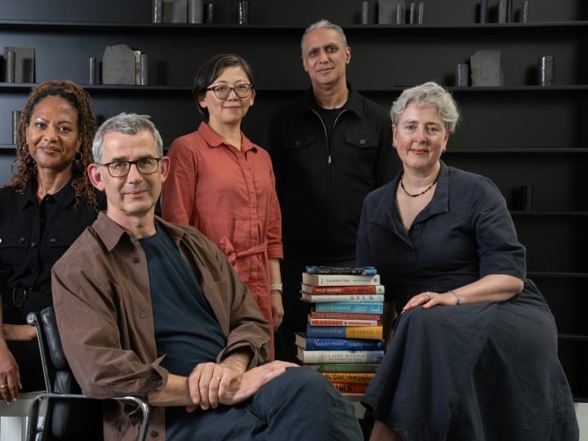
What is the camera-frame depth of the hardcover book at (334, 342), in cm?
256.8
